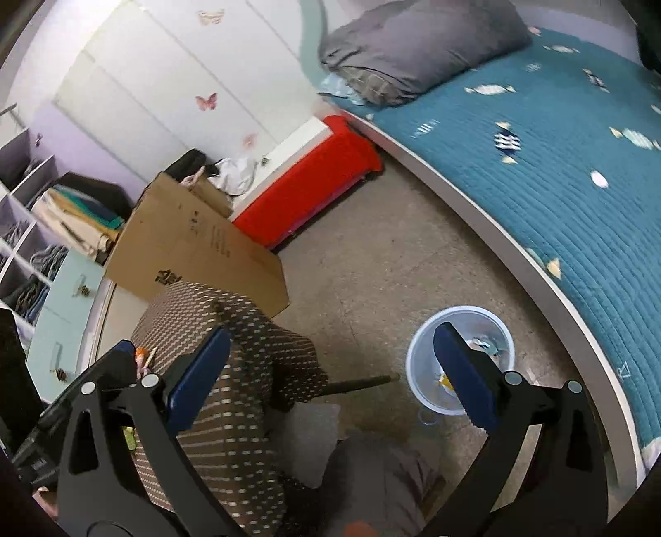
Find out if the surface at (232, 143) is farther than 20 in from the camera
yes
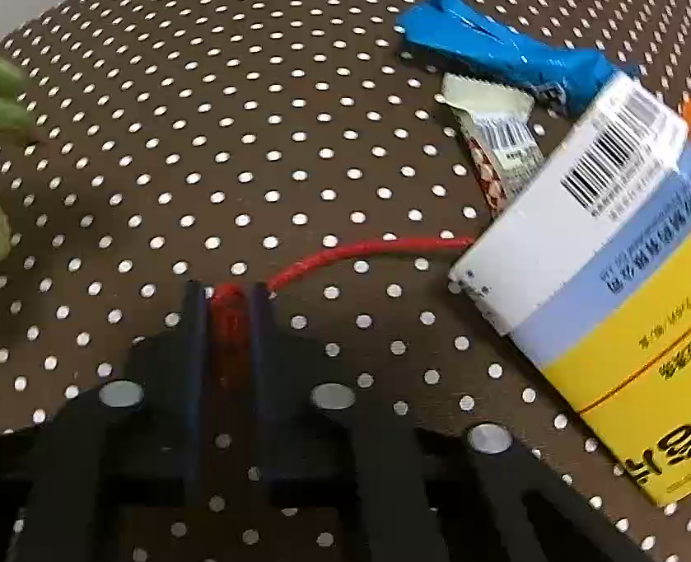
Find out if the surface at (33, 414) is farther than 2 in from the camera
yes
